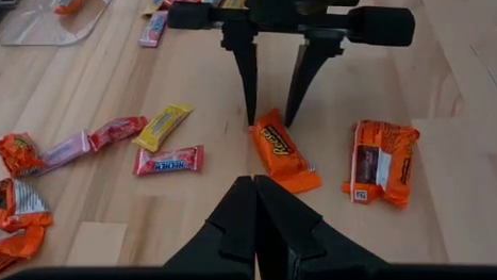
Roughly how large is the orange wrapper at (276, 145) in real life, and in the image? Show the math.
True span ≈ 7.1 cm
Edge pixels: (259, 119), (304, 190)
Span in pixels = √((304 − 259)² + (190 − 119)²) = 84 px
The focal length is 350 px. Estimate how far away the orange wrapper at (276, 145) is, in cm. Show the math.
Depth = focal length × true span / span in pixels = 350 × 7.1 / 84 = 29.6 cm
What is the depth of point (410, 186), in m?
0.26
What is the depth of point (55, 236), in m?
0.28
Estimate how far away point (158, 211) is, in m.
0.28
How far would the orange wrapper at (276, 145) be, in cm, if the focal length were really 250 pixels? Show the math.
Depth = focal length × true span / span in pixels = 250 × 7.1 / 84 = 21.1 cm
